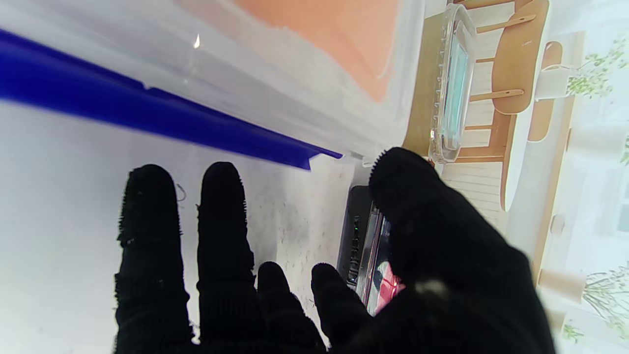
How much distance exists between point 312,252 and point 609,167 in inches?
16.60

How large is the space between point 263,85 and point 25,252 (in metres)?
0.14

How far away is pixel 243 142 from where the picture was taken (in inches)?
6.41

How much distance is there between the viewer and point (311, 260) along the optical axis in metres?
0.23

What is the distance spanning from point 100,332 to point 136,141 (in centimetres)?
8.5

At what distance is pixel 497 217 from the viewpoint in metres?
0.43

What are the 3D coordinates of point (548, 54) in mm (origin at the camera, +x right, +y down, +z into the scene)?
(376, -196, 409)

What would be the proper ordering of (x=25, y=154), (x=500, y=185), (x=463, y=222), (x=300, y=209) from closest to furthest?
(x=463, y=222) < (x=25, y=154) < (x=300, y=209) < (x=500, y=185)

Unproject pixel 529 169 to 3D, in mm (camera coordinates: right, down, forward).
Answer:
(342, -18, 405)

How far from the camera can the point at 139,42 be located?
0.12 m

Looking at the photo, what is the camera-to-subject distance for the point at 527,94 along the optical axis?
1.370 ft

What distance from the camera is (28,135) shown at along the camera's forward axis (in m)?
0.09

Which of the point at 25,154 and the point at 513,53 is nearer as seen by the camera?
the point at 25,154

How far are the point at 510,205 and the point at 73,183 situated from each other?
52.1cm

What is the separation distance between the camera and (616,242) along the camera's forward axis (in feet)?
1.12

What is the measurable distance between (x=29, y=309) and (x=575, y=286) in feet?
1.81

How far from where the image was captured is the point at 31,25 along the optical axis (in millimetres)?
90

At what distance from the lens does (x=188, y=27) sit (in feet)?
0.43

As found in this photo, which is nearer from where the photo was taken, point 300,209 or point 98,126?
point 98,126

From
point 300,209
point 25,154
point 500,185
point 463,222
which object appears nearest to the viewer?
point 463,222

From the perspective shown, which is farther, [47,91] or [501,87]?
[501,87]

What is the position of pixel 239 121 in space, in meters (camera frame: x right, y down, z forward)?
(-0.039, -0.035, 0.159)

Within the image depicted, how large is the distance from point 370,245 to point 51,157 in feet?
0.71
